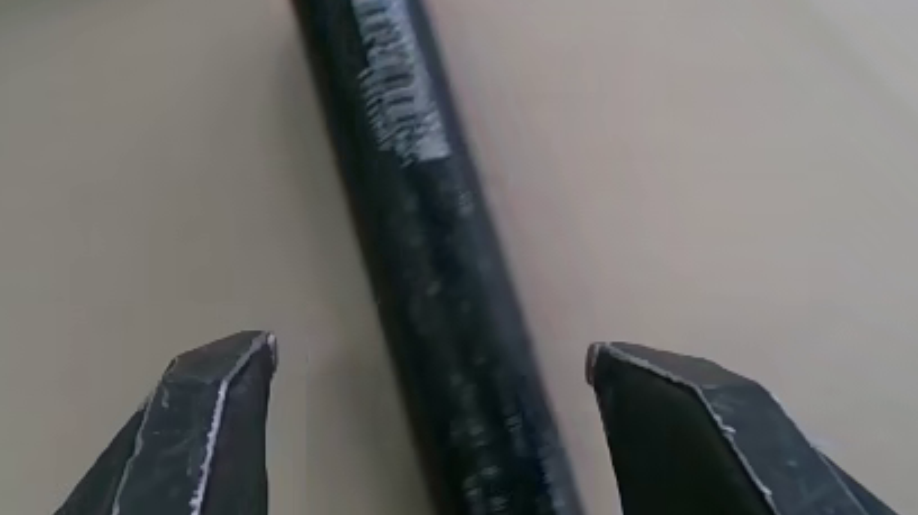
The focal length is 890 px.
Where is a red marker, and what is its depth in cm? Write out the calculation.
Position in the image: (439, 293)
Endpoints: (396, 380), (529, 339)
Span in pixels = √((529 − 396)² + (380 − 339)²) = 139 px
Physical span ≈ 1.9 cm
Distance from the camera = focal length × physical span ÷ span in pixels = 890 × 1.9 ÷ 139 = 12.2 cm
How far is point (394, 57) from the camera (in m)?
0.126
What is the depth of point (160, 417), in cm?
7.4
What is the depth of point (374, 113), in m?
0.124
